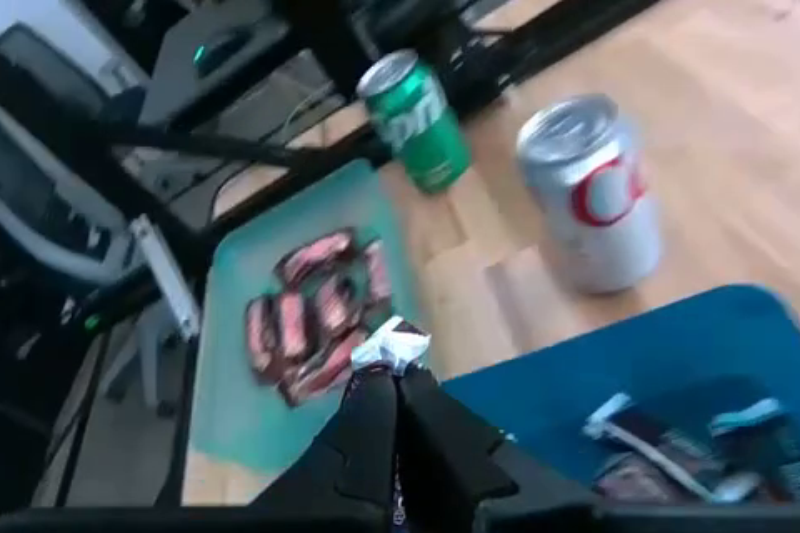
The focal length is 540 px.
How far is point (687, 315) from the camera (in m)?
0.273
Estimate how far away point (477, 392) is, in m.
0.317
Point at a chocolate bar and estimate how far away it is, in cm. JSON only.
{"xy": [325, 250], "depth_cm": 52.6}
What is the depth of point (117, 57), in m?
3.210
